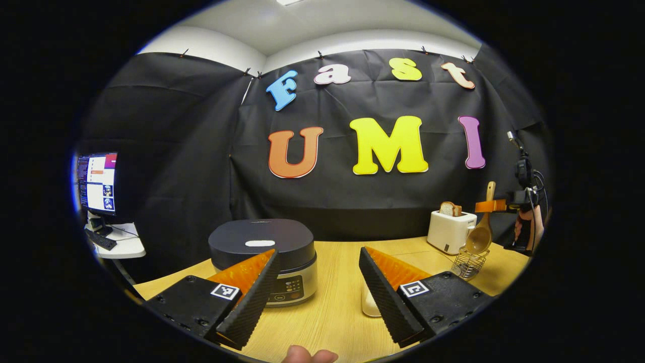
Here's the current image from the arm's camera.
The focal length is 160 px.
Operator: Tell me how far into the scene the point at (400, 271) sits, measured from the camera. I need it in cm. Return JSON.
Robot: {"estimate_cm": 9.0}
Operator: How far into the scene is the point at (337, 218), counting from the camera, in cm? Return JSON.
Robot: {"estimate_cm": 69.0}
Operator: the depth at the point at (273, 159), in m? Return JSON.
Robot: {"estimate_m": 0.844}
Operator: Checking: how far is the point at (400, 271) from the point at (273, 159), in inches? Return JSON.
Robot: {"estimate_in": 33.5}
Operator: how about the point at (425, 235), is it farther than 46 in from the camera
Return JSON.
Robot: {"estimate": false}
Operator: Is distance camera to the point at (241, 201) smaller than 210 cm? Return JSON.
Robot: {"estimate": true}
